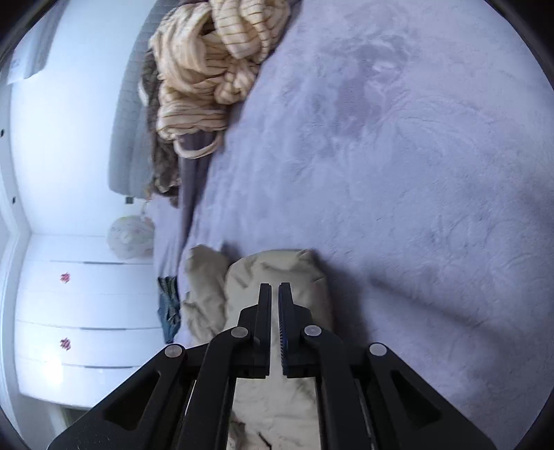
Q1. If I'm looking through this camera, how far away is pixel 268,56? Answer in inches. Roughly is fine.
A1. Its depth is about 12 in.

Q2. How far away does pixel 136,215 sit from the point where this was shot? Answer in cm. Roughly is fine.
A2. About 197 cm from the camera.

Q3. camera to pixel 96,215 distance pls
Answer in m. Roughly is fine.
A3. Maybe 1.69 m.

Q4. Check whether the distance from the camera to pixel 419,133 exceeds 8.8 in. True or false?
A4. False

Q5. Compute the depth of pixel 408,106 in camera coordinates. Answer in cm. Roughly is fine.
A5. Pixel 408,106 sits about 12 cm away.

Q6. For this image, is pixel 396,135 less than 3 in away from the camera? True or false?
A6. False

